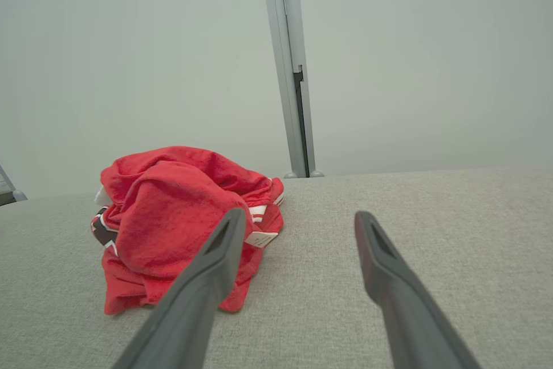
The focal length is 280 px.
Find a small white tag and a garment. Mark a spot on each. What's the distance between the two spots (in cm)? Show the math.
Small white tag: pixel (260, 237), depth ≈ 23.9 cm
Garment: pixel (174, 186), depth ≈ 19.2 cm
Offset in the image plane ≈ 6.7 cm
Depth offset = 23.9 - 19.2 = 4.7 cm
Total distance = √(offset in the image plane² + depth offset²) = √(6.7² + 4.7²) = 8.2 cm
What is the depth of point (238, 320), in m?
0.213
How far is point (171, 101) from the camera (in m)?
0.672
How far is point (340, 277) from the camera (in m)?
0.238
